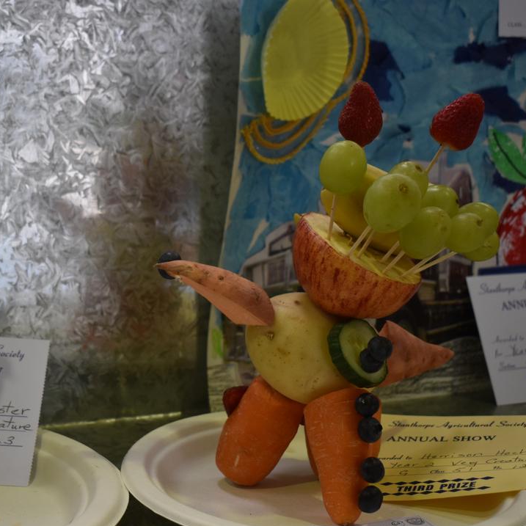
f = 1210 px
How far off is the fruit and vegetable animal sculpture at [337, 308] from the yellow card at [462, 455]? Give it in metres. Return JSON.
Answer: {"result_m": 0.120}
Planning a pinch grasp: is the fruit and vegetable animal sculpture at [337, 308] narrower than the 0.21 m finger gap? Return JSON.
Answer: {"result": true}
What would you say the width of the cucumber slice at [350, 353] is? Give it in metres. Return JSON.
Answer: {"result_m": 0.036}
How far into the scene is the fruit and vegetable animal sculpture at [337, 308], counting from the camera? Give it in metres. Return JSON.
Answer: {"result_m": 0.635}
